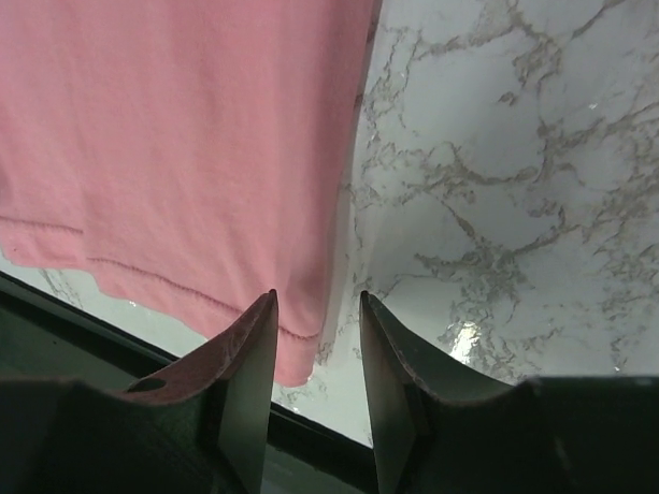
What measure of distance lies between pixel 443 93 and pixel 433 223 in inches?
1.55

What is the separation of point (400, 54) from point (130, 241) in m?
0.139

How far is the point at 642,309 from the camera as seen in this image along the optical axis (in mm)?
120

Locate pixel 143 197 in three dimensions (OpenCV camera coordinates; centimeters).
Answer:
(-7.6, -2.0, 16.9)

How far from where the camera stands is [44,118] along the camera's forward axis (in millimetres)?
174

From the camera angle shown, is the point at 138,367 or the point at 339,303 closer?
the point at 339,303

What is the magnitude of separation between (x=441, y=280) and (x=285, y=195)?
6.0cm

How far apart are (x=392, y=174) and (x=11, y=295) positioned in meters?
0.290

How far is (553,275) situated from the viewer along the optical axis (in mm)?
126

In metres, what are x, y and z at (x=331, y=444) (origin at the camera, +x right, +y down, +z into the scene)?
(0.001, 0.103, 0.219)

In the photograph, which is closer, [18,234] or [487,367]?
[487,367]

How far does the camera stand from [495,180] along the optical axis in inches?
4.68

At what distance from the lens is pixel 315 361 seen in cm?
18.7

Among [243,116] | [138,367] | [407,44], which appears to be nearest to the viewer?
[407,44]

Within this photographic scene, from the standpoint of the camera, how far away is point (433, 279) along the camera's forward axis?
0.143 meters

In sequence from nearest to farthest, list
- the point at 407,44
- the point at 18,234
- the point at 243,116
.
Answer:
the point at 407,44, the point at 243,116, the point at 18,234

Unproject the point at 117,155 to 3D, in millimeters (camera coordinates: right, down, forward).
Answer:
(-84, -37, 165)

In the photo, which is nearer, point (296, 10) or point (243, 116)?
point (296, 10)

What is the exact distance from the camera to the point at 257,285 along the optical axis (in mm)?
166

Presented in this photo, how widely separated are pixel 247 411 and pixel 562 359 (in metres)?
0.105

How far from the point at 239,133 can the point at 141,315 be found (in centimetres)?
13.6

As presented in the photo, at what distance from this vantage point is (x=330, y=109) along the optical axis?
0.122 m

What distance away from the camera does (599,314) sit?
126mm
